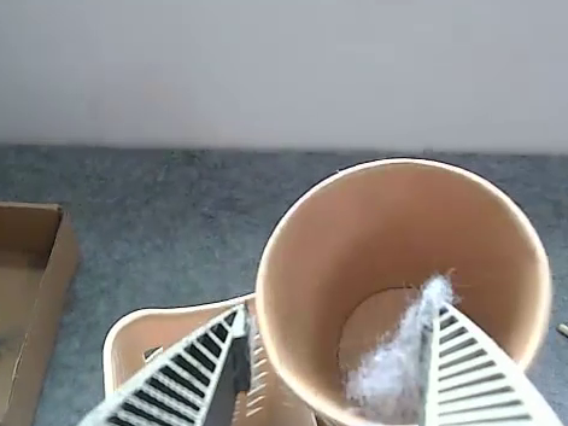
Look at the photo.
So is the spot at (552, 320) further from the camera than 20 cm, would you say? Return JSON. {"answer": true}
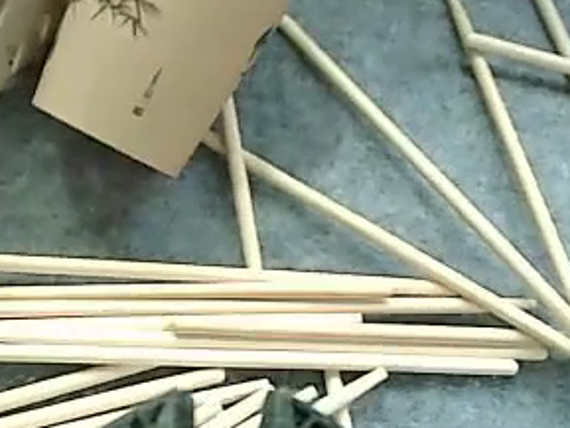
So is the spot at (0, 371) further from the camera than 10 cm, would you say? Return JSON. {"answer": true}
